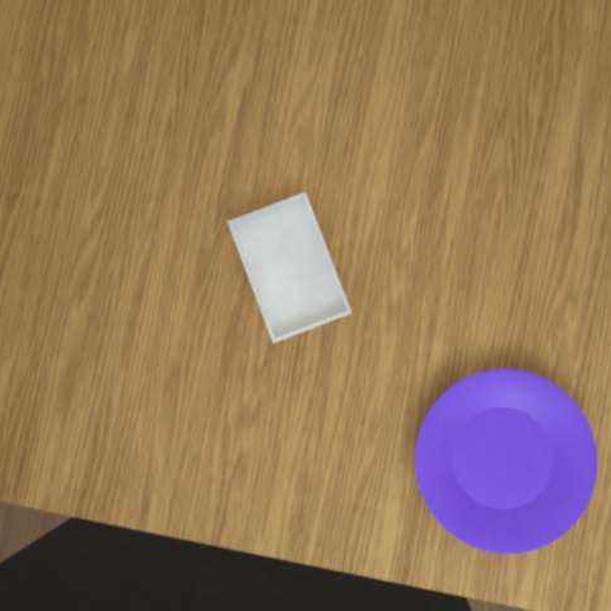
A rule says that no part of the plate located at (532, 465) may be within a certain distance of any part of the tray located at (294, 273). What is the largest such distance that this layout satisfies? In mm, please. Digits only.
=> 119
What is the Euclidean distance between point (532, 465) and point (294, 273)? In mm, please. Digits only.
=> 303
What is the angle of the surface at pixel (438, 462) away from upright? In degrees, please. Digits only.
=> 70
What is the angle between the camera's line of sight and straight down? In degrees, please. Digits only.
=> 5
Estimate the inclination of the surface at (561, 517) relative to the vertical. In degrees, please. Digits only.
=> 73
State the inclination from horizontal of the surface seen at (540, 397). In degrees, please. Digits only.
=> 17
